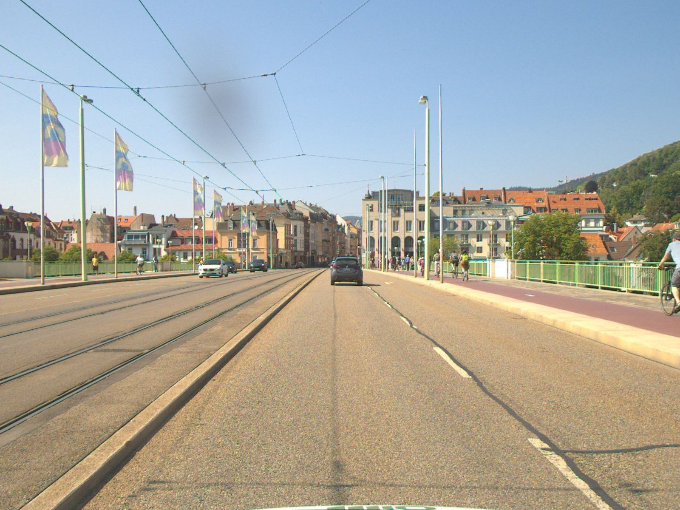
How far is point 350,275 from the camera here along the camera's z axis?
118 feet

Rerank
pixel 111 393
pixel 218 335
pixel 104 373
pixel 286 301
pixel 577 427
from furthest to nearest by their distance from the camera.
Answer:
pixel 286 301, pixel 218 335, pixel 104 373, pixel 111 393, pixel 577 427

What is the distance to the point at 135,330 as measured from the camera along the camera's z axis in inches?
517

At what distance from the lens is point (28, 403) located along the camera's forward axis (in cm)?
673

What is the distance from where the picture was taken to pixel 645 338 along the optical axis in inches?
447

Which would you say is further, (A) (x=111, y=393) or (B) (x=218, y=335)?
(B) (x=218, y=335)

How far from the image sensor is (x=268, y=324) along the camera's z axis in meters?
14.7

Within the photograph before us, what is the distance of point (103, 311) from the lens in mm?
17661

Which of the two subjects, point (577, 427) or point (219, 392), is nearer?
point (577, 427)

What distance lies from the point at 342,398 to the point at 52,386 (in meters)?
3.14

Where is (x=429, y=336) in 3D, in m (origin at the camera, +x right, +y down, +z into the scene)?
(1.70, 1.48, 13.03)

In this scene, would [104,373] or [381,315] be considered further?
[381,315]

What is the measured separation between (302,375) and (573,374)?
11.6ft

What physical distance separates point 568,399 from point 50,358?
6.78 meters

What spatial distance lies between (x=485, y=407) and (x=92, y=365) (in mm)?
5060

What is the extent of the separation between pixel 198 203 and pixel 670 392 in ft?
229

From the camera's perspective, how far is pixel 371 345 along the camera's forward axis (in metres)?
11.5

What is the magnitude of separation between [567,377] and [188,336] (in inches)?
256

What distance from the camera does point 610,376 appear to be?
8.98 meters

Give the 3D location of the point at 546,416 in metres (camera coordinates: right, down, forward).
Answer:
(2.00, 1.49, 6.66)

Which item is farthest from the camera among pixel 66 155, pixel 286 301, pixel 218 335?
pixel 66 155

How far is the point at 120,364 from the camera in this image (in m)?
9.02

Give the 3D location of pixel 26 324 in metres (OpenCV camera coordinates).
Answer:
(-6.49, 1.38, 14.29)
